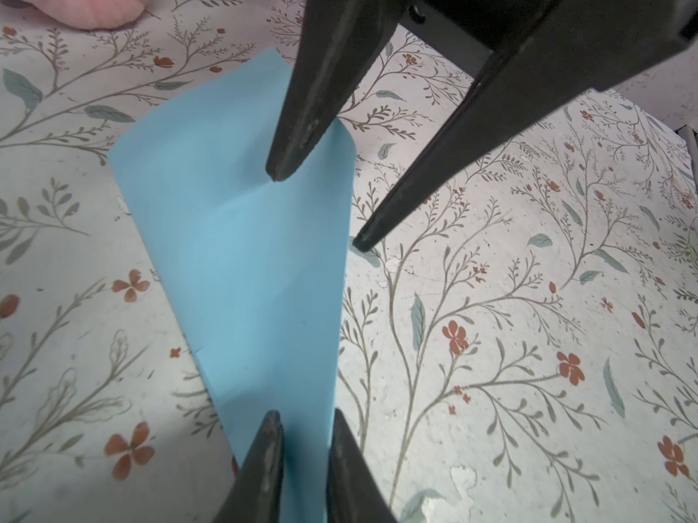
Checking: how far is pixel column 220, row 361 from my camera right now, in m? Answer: 0.106
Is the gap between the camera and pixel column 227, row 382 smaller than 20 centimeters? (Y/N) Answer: Y.
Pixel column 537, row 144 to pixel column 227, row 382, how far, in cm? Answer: 32.7
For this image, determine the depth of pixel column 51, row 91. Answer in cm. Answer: 12.8
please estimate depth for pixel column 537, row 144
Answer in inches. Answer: 11.8
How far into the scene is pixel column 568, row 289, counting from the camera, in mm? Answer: 215
